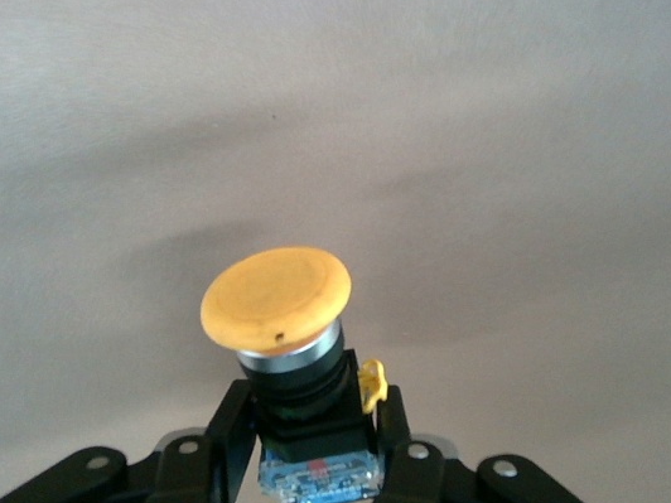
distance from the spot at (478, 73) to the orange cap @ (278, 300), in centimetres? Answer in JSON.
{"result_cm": 12}
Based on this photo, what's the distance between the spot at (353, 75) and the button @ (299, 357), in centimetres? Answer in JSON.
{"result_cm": 11}
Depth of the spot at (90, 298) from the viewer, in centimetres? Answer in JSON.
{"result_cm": 21}
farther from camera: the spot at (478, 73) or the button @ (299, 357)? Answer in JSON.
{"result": "spot at (478, 73)"}
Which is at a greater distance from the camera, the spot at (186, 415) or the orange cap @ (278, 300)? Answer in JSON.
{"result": "spot at (186, 415)"}
